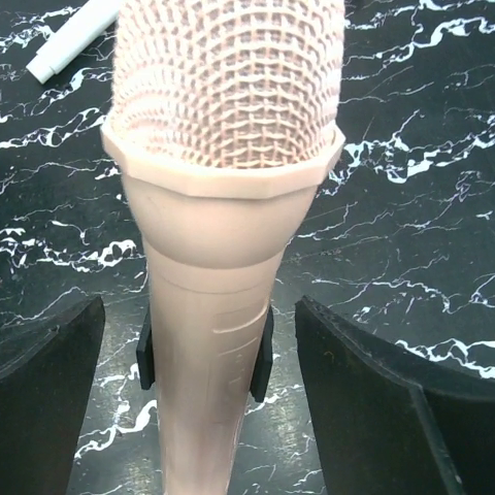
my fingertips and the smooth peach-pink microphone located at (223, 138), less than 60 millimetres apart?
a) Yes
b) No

b)

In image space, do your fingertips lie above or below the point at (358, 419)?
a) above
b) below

a)

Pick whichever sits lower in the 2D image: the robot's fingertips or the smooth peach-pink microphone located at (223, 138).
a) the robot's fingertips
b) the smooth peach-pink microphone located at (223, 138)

a)

